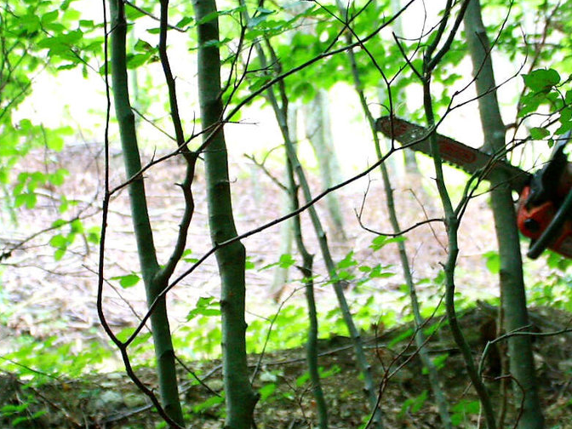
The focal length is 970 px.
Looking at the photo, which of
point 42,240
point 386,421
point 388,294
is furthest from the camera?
point 42,240

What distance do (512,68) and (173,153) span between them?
22.7 feet

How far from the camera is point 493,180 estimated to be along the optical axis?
3.11m

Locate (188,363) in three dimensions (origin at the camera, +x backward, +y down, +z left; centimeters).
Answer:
(-542, 83, 54)

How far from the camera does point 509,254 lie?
3.03m

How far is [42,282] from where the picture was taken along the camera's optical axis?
9526 mm

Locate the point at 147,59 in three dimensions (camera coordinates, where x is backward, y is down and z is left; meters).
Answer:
(-2.39, -0.37, 0.33)

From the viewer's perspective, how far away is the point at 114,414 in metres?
4.58

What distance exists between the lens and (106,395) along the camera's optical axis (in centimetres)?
470

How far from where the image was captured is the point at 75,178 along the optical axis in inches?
562

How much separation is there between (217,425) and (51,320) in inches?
153

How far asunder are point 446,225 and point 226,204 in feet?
1.88

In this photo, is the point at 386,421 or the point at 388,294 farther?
the point at 388,294

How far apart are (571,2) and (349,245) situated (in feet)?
25.9

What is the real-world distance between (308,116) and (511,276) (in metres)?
10.7

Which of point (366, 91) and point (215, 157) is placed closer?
point (215, 157)

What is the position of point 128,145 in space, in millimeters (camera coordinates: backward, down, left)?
(-1955, -135, 309)

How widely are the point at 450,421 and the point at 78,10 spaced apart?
196cm

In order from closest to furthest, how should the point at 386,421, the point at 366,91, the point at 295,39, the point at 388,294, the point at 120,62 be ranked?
1. the point at 120,62
2. the point at 295,39
3. the point at 386,421
4. the point at 366,91
5. the point at 388,294

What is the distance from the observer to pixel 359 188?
16735mm

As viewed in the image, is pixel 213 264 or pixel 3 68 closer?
pixel 3 68

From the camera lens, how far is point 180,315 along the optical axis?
319 inches

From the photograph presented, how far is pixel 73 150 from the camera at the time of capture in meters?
15.4
